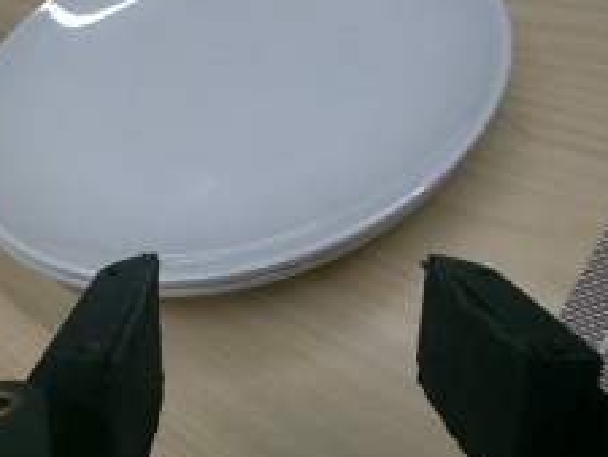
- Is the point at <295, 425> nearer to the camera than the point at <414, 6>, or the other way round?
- The point at <295, 425>, by the look of it.
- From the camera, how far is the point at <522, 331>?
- Approximately 3.1 inches.
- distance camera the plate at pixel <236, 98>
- Estimated at 9.2 inches.
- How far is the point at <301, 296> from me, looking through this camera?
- 7.0 inches, roughly.
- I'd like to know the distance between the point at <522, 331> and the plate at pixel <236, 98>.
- Roughly 7.0 inches.
